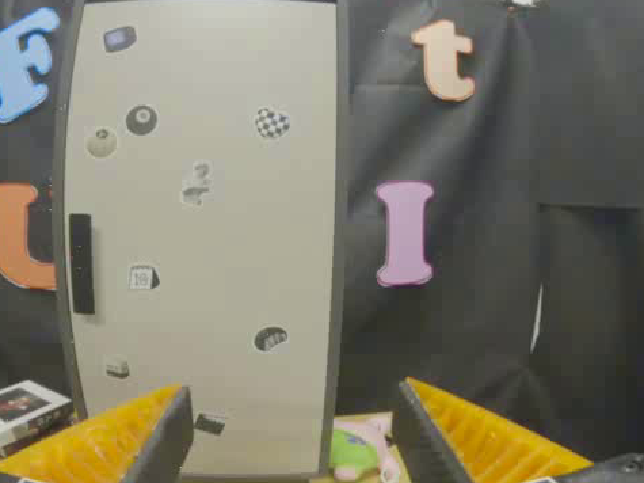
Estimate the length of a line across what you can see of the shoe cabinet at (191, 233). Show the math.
Real size ≈ 35.8 cm
Edges: (65, 231), (335, 237)
Size in pixels = √((335 - 65)² + (237 - 231)²) = 270 px
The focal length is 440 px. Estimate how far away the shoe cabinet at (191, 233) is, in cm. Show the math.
Depth = focal length · real size / size in pixels = 440 · 35.8 / 270 = 58.3 cm
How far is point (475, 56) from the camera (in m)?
1.133
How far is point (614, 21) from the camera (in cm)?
76.1
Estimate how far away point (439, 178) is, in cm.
115.2
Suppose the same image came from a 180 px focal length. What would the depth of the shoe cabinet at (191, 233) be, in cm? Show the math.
Depth = focal length · real size / size in pixels = 180 · 35.8 / 270 = 23.9 cm
